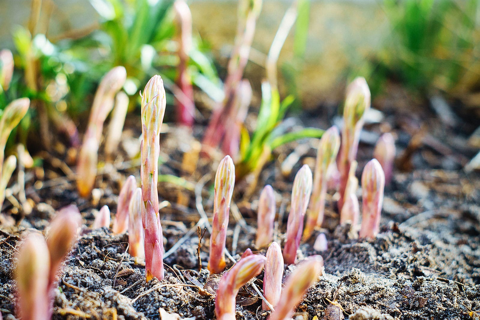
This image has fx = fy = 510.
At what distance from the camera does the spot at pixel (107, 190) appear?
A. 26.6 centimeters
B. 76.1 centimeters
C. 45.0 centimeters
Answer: C. 45.0 centimeters
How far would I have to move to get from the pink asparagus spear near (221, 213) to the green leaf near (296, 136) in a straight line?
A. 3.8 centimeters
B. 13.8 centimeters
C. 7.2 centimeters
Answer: B. 13.8 centimeters
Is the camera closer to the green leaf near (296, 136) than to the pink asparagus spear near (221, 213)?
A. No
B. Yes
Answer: A. No
